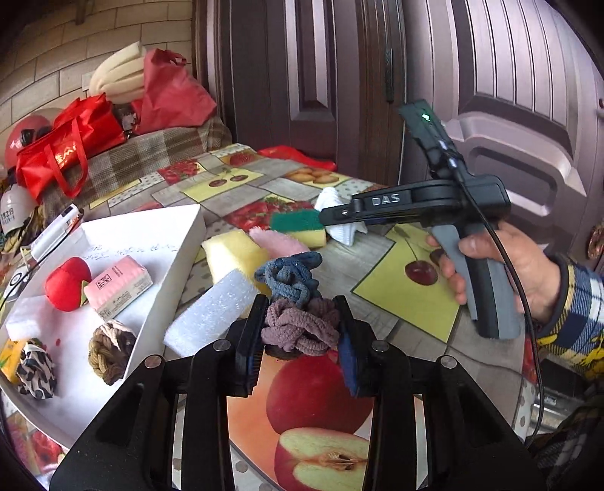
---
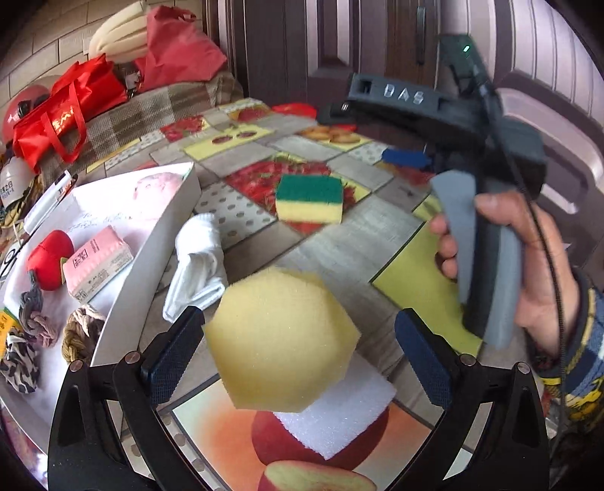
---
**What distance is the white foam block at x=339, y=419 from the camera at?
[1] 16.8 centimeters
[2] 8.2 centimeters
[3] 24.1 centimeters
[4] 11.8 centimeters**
2

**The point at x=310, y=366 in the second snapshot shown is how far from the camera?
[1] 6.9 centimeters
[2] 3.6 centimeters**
1

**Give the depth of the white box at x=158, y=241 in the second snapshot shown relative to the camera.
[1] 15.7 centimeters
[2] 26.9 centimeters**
1

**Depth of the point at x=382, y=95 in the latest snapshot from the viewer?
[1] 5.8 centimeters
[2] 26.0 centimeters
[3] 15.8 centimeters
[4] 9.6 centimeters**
4

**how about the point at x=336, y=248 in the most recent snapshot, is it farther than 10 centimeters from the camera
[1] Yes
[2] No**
1

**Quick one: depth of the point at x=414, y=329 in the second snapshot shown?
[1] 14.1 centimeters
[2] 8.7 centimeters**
2

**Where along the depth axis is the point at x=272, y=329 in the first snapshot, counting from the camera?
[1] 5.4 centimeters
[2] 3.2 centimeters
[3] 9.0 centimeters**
3

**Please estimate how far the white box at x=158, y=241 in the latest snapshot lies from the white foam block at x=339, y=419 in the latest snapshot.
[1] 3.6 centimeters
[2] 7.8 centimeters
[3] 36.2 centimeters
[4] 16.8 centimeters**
4

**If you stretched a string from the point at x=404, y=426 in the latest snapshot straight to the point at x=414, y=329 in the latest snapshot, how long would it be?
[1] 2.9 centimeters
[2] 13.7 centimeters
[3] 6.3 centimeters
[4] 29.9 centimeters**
3

